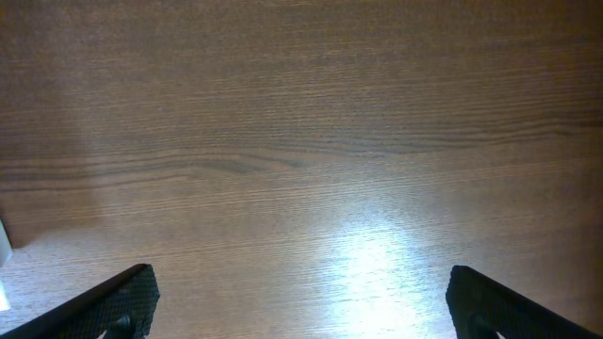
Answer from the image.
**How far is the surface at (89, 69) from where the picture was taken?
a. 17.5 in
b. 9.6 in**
b

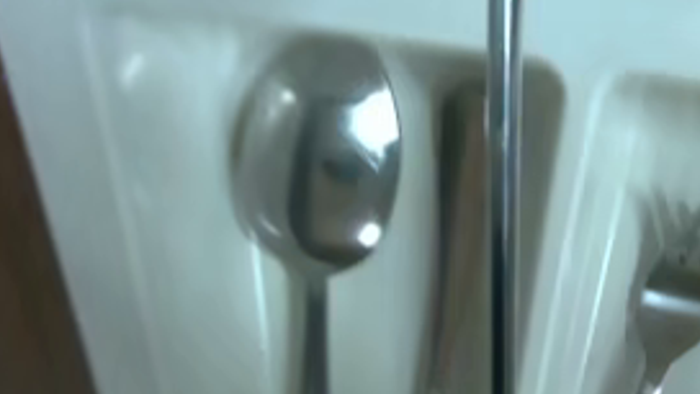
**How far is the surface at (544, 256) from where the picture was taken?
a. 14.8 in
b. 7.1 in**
b

